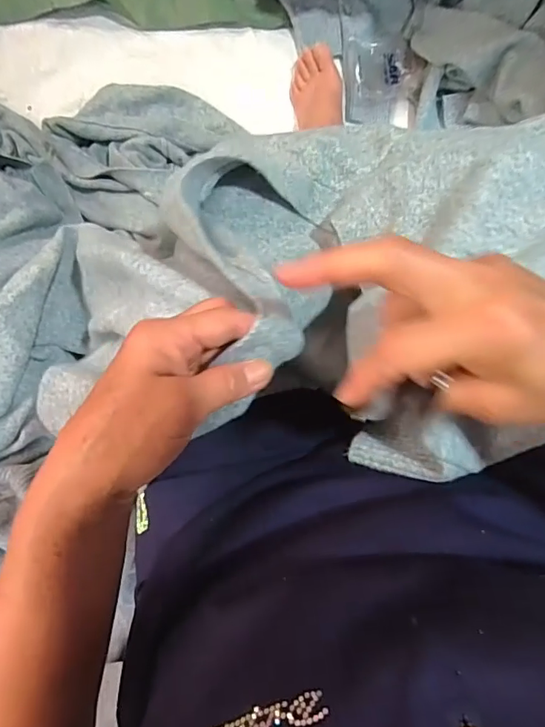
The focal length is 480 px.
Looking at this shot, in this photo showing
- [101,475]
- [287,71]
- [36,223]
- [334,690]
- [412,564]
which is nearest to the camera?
[334,690]

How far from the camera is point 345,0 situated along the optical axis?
0.800 metres

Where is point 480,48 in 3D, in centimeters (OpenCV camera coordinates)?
(31.6, -47.8, 72.7)

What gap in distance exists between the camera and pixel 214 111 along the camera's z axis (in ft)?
2.590

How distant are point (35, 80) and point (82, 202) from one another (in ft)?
0.759

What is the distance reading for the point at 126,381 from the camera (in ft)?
0.773

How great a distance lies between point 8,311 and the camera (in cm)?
51.6

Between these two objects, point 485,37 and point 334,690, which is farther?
point 485,37

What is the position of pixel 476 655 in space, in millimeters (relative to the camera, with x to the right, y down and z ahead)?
(82, 118, 193)

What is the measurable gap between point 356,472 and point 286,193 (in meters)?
0.249

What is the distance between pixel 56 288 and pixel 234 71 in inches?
19.33

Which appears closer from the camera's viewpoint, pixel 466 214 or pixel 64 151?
pixel 466 214

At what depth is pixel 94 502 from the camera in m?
0.235

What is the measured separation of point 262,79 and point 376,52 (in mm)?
195

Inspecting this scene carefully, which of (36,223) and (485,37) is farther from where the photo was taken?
(485,37)

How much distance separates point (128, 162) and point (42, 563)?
65.0cm

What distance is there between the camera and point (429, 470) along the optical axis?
0.344 meters

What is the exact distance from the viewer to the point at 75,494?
23.1 cm

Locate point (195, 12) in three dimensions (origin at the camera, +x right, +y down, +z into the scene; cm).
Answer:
(-12.6, -57.7, 78.7)

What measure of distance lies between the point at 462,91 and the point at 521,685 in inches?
34.47

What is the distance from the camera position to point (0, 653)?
0.249m

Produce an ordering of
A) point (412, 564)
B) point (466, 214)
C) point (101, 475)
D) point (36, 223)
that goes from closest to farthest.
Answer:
point (101, 475) < point (412, 564) < point (466, 214) < point (36, 223)

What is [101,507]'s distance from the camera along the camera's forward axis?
24.0cm
